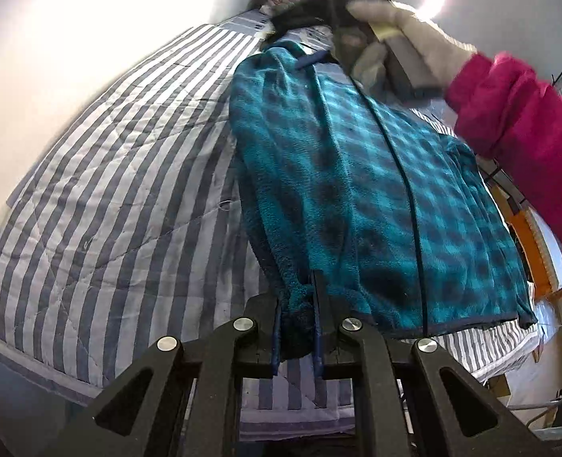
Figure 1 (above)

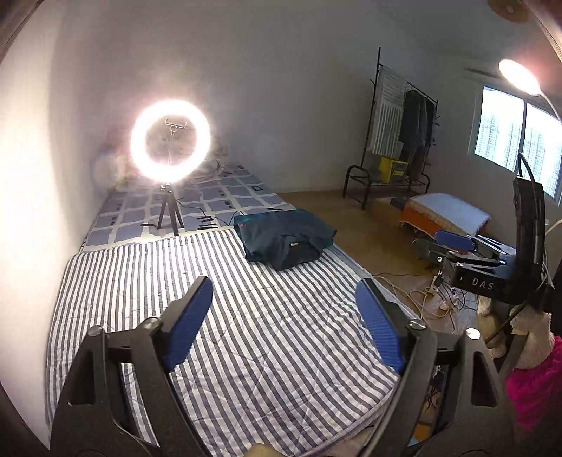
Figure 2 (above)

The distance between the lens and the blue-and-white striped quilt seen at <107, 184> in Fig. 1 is 19.6 centimeters.
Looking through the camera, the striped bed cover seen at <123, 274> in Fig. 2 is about 53.8 centimeters away.
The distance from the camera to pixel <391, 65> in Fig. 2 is 175.3 centimeters.
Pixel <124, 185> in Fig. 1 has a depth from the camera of 20.2 centimeters.
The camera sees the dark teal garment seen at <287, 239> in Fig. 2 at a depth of 68.5 centimeters.
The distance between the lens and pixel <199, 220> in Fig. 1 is 20.3 centimeters.
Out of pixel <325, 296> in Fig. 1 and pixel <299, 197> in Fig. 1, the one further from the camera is pixel <299, 197> in Fig. 1.
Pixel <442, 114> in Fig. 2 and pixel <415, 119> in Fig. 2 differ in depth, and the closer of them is pixel <415, 119> in Fig. 2.
